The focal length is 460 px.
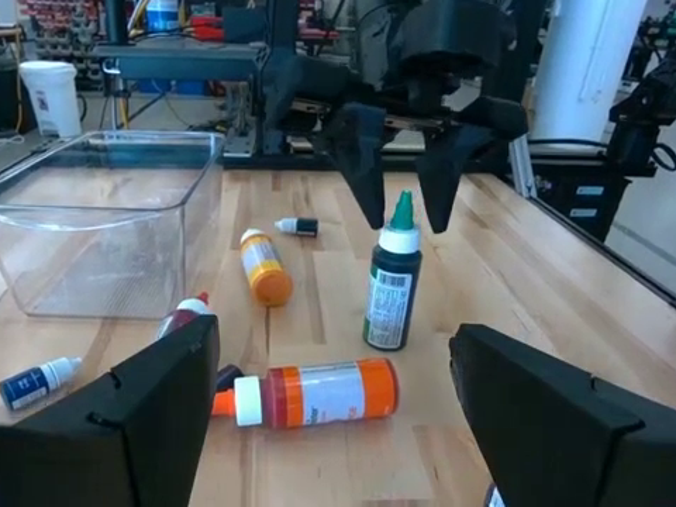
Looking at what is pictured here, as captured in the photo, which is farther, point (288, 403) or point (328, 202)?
point (328, 202)

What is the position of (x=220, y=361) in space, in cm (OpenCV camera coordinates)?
(-8.7, 7.9, 32.9)

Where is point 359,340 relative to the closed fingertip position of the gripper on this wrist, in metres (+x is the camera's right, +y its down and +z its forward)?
(0.016, 0.049, 0.257)

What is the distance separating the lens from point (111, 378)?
6.9 cm

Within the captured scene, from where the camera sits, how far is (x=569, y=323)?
1.352 ft

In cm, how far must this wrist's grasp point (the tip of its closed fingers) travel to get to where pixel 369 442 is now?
20.0

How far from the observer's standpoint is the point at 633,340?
15.67 inches

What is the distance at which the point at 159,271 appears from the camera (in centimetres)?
34.8

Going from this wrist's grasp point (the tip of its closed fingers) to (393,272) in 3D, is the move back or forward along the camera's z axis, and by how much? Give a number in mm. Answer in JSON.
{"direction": "forward", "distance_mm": 221}

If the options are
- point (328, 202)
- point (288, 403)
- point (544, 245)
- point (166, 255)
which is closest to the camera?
point (288, 403)

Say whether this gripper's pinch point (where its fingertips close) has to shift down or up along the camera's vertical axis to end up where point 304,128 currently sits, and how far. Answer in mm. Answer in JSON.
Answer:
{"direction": "up", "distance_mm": 106}

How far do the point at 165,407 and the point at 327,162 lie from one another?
0.69 metres

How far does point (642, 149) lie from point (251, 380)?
839 millimetres

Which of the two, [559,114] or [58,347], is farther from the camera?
[559,114]

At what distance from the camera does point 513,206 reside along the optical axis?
2.149 feet

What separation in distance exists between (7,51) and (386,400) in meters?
3.72

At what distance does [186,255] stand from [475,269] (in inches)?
11.55

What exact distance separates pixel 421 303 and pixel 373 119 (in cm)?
19.0

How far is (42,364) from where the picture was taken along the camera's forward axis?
1.034ft

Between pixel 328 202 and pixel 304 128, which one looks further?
pixel 328 202

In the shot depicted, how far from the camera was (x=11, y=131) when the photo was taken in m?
2.92

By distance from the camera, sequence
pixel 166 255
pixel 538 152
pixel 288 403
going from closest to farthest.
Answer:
1. pixel 288 403
2. pixel 166 255
3. pixel 538 152

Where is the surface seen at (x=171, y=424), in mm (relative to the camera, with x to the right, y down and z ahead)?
(-27, 28, 72)

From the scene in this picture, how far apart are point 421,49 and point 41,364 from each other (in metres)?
0.34

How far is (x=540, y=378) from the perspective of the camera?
78 mm

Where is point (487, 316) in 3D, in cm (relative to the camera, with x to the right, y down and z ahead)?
(13.1, 5.6, 41.5)

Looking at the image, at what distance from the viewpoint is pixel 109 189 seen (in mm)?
506
